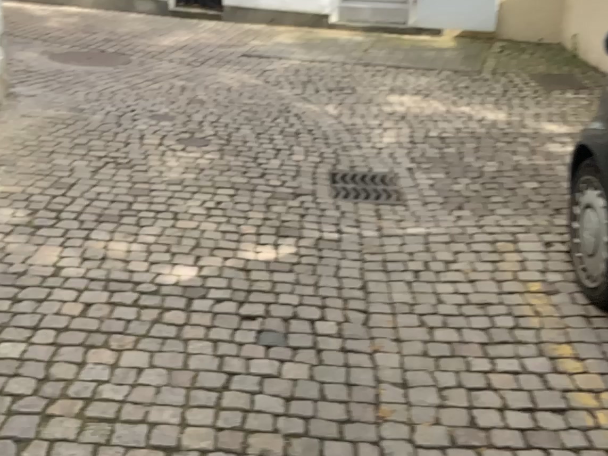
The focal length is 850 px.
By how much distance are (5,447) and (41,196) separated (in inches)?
78.2

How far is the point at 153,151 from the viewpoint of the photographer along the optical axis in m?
4.80

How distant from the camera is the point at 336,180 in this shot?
15.1ft

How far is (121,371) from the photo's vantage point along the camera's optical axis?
2.65 metres

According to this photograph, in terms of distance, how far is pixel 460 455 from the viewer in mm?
2373

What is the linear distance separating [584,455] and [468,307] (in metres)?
0.90

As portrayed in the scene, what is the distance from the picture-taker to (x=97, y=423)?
2388mm

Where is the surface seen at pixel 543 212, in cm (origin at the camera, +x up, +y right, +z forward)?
(8, 117, 422)

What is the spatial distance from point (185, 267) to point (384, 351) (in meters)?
0.93

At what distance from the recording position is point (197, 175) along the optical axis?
4476 mm

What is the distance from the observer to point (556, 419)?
253 centimetres

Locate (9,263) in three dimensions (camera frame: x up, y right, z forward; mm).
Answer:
(-140, -1153, 3307)

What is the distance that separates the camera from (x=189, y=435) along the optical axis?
2.38 meters

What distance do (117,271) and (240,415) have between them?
1.06m

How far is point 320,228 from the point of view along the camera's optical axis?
3.91 m

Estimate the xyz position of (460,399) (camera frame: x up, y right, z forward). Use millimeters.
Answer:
(-514, 470, 2628)
